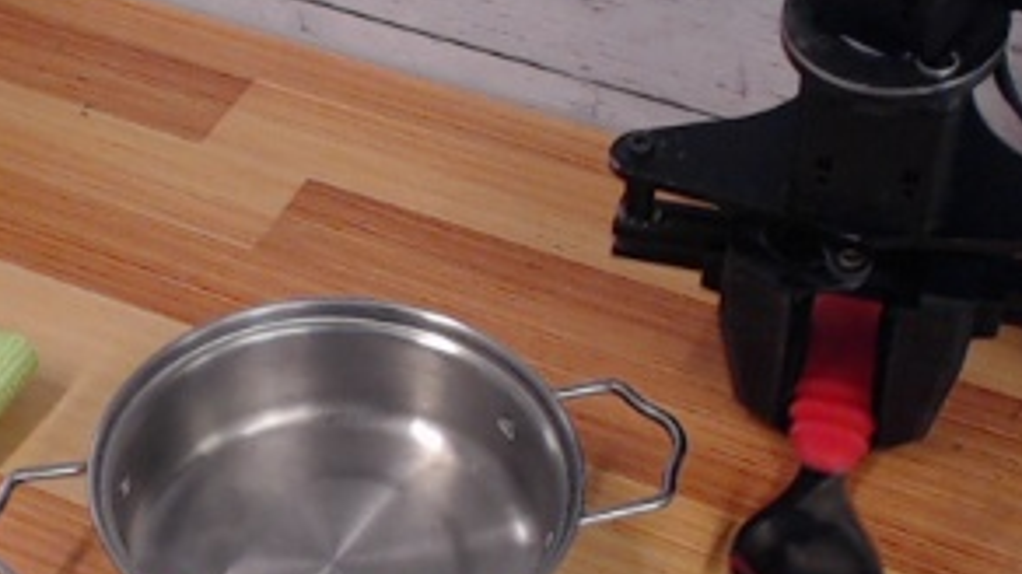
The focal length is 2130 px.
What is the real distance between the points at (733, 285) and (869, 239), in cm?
3.2
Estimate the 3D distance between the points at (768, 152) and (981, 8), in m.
0.06
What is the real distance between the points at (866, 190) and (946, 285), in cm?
3.1
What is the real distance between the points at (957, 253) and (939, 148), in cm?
3.7
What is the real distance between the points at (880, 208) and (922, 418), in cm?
5.9
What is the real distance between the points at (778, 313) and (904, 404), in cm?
3.5
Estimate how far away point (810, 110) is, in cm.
39.8
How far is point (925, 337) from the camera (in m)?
0.43
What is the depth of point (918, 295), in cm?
42.8
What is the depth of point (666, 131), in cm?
44.0
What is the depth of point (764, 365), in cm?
45.2
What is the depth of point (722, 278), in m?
0.44
